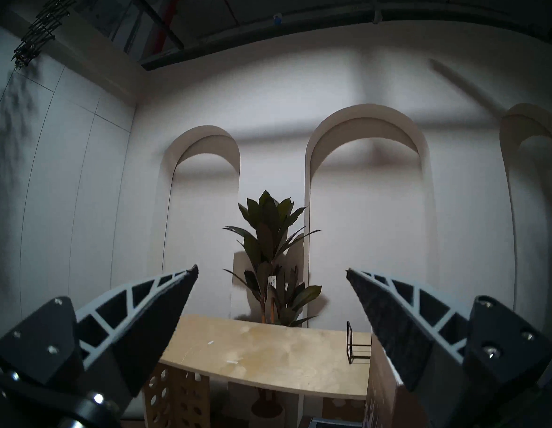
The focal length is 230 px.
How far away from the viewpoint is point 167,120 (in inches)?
78.22

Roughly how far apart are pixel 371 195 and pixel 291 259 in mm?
722

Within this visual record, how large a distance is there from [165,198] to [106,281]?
2.916 feet

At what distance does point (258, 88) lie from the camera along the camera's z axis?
177.1 centimetres

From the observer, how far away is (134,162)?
78.89 inches

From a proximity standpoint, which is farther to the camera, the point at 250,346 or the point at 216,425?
the point at 216,425

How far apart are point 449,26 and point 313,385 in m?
2.532

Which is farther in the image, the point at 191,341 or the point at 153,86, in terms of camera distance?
the point at 153,86

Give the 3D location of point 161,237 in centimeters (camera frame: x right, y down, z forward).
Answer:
(-100.9, 21.1, 197.2)

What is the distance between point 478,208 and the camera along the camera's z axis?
1194 mm

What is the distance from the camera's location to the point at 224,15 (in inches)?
124.93

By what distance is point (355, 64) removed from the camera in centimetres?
156.7

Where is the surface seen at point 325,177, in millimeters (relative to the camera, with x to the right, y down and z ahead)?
(374, -274, 1696)

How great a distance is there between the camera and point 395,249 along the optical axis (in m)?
1.476

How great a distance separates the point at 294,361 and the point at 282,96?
5.602 feet

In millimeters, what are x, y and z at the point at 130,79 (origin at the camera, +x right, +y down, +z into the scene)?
(-1429, -1313, 1981)

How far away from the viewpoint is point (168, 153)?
196.2 cm

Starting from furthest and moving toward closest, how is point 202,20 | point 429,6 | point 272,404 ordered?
point 202,20, point 429,6, point 272,404

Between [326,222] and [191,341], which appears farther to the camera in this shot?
[326,222]

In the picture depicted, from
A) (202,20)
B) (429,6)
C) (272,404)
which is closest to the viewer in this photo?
(272,404)

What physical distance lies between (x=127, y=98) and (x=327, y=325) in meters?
2.624

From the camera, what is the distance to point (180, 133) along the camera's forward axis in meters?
1.916

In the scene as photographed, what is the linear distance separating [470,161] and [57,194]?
2.818 metres
